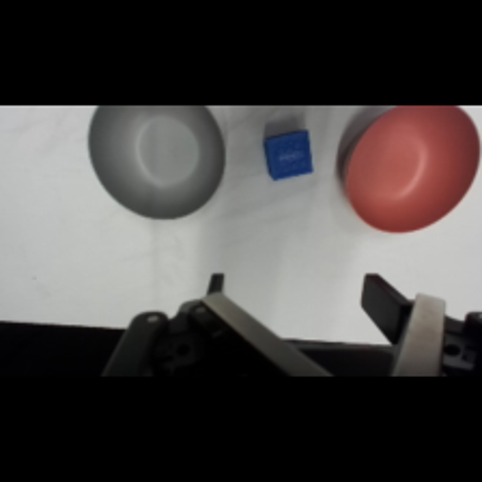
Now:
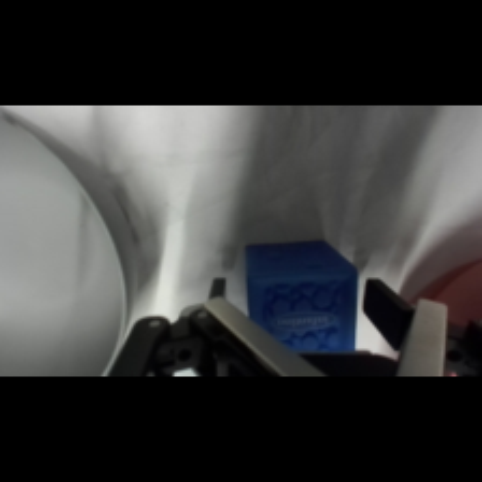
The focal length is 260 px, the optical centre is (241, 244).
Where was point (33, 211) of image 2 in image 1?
[169, 135]
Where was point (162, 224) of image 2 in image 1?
[225, 133]
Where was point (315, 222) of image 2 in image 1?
[292, 122]
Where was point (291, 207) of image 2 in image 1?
[281, 116]
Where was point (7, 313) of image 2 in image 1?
[159, 187]
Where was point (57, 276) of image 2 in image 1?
[180, 165]
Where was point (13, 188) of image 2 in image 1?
[160, 124]
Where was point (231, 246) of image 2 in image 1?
[256, 139]
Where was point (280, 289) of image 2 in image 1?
[279, 143]
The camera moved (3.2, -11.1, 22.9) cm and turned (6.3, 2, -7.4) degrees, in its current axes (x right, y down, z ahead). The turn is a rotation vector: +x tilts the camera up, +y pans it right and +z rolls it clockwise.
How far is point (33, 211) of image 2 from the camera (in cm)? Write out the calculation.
Match in image 1: (169, 135)
Lens distortion: small
Without the rotation = (169, 135) rotated by (-6.3, -2, 7.4) degrees = (175, 158)
Disparity in x = 175 - 33 = 142 px
Pixels from centre = 175 - 241 = -66 px
Depth = (focal length * move right - pixels from centre * move ahead) / disparity = (260 * 3.2 - (-66) * 22.9) / 142 = (832 - (-1511.4)) / 142 = 2343.4 / 142 = 16.5 cm
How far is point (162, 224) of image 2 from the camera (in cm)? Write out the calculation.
Match in image 1: (225, 133)
Lens distortion: small
Without the rotation = (225, 133) rotated by (-6.3, -2, 7.4) degrees = (229, 164)
Disparity in x = 229 - 162 = 67 px
Pixels from centre = 229 - 241 = -12 px
Depth = (focal length * move right - pixels from centre * move ahead) / disparity = (260 * 3.2 - (-12) * 22.9) / 67 = (832 - (-274.8)) / 67 = 1106.8 / 67 = 16.5 cm
